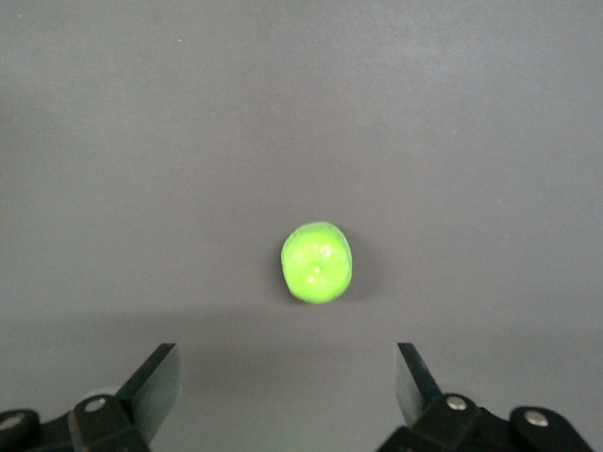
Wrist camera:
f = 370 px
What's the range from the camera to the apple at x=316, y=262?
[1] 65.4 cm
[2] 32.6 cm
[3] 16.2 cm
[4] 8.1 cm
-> [2]
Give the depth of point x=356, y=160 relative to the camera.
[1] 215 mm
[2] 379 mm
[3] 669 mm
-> [2]
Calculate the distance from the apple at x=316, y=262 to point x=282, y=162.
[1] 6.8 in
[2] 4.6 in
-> [2]
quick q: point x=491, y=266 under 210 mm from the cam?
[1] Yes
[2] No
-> [2]
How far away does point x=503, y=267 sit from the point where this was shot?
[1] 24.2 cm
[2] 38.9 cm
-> [2]
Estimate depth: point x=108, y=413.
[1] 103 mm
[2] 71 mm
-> [1]
